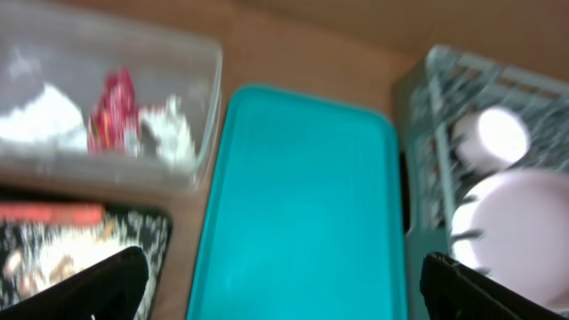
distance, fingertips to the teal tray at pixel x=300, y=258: 34.1 centimeters
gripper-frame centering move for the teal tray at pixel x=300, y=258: 2.3 centimeters right; 23.9 centimeters down
